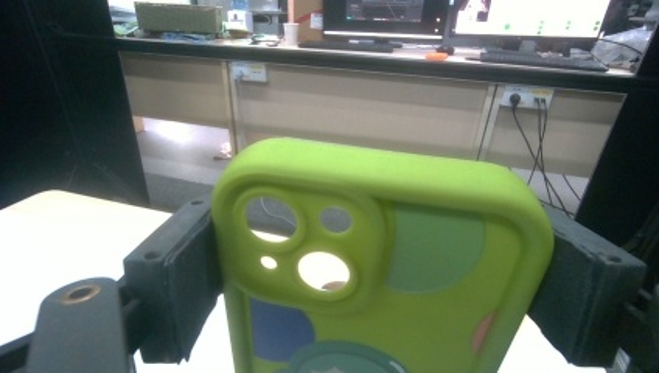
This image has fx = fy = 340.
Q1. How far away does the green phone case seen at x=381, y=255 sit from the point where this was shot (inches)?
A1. 3.0

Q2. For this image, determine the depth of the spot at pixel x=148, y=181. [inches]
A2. 75.8

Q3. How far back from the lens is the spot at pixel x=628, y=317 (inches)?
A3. 2.5

